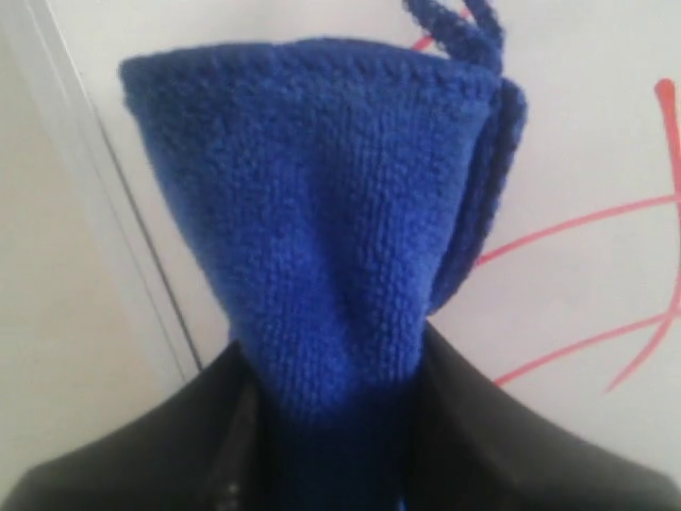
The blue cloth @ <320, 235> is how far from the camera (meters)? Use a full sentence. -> The blue cloth @ <320, 235> is at a depth of 0.084 meters.
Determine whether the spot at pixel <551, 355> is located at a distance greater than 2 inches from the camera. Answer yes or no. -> yes
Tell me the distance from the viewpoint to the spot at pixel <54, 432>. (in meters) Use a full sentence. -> Along the camera's viewing axis, the spot at pixel <54, 432> is 0.166 meters out.
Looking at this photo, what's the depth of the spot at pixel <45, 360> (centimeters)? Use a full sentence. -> The range from the camera to the spot at pixel <45, 360> is 16.1 centimeters.
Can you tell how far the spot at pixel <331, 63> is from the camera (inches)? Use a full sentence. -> The spot at pixel <331, 63> lies at roughly 2.9 inches from the camera.
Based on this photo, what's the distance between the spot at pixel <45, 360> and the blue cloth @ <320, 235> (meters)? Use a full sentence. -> The spot at pixel <45, 360> and the blue cloth @ <320, 235> sit about 0.122 meters from each other.
